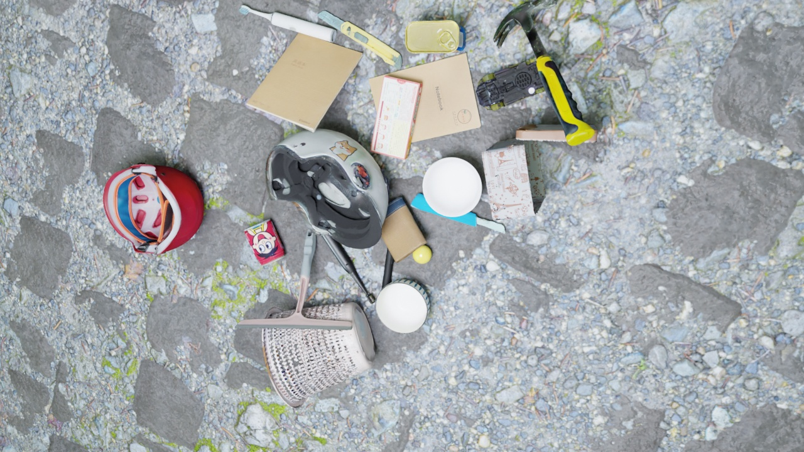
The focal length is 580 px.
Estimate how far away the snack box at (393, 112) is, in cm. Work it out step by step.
Opposite edges: (403, 78), (388, 156)
Actual size: about 16.1 cm
Size in the image = sqrt((403 - 388)^2 + (156 - 78)^2) = 79 px
Distance from the camera = focal length * actual size / size in the image = 580 * 16.1 / 79 = 118.2 cm
